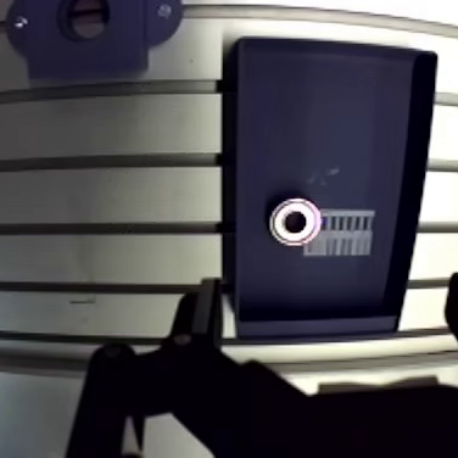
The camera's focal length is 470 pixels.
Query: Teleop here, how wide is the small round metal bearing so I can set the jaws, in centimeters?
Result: Approx. 3.5 cm
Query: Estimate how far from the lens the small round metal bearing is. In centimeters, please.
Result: Approx. 32.4 cm
